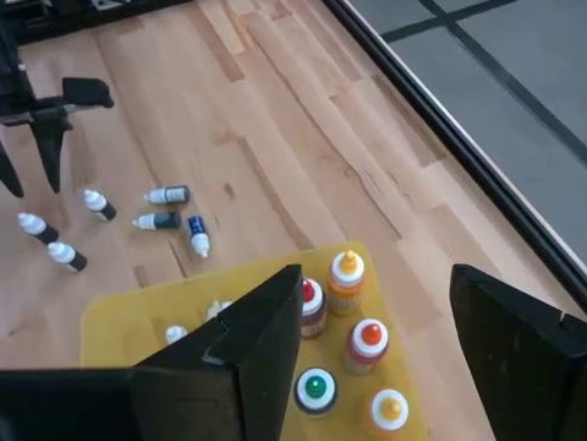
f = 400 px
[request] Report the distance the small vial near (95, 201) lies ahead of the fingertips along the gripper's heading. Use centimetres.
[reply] about 30.1 centimetres
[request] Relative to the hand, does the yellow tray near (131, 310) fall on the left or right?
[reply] left
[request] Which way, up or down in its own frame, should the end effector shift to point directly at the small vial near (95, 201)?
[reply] down
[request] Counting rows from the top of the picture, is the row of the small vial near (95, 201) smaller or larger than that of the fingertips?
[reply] smaller
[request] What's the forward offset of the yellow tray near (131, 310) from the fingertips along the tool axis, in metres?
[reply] about 0.216 metres
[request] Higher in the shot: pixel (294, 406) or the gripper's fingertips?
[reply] the gripper's fingertips
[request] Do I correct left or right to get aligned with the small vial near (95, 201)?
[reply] left
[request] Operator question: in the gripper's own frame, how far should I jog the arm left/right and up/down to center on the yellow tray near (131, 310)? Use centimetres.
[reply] 21.0 centimetres to the left, 15.3 centimetres down
